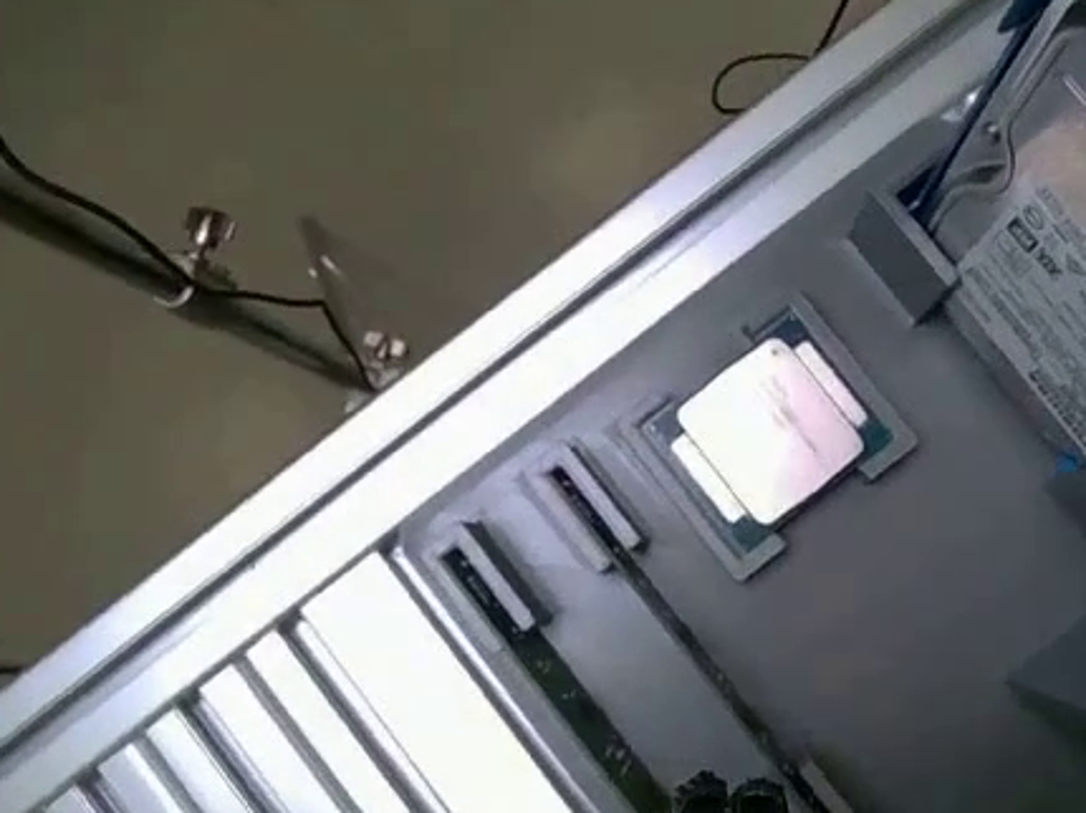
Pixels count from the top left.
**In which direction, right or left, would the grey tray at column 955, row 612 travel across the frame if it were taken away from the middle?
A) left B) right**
B) right

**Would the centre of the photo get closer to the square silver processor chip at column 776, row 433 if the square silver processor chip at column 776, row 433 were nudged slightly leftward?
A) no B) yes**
B) yes

